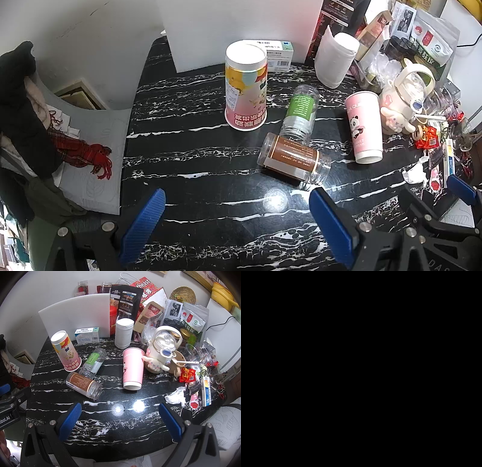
### If you stretched a string from the cream kettle at (164, 349) straight to the small box at (88, 335), how long would it be? No need to be exact.
Straight line: 347 mm.

### Which one is farther, camera-wise: the small box at (88, 335) or the balloon-print paper cup at (66, 352)?
The small box, I'd say.

### farther from camera: the pink panda cup at (132, 369) than the cream kettle at (164, 349)?
yes

### Compute the norm of the vector from point (103, 323) to the tissue roll at (124, 333). No need to be exact.
Just about 129 mm.

### Which one is more distant from the lens: point (49, 411) or point (118, 345)?
Point (118, 345) lies farther out.

### Along the viewing direction, how far away is point (65, 418)? No need to be exact.
I'd say 72 mm.

### Say the depth of point (188, 403). No need to be exact.
It's 316 mm away.

